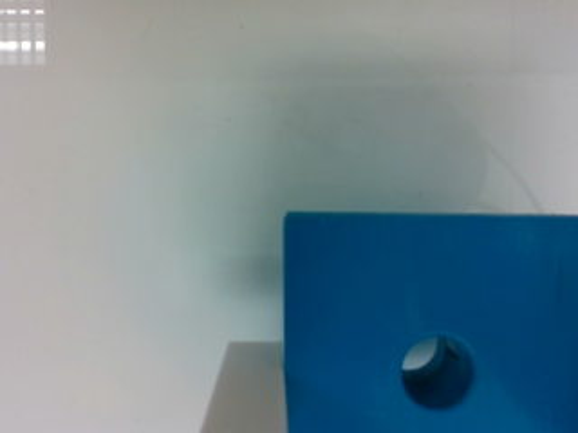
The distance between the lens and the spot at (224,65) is 6.8 in.
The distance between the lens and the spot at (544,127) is 6.9 in.
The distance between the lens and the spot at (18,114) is 6.7 in.
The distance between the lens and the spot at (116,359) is 7.0 in.
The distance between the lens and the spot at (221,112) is 6.8 in.
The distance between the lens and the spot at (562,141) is 6.9 in.
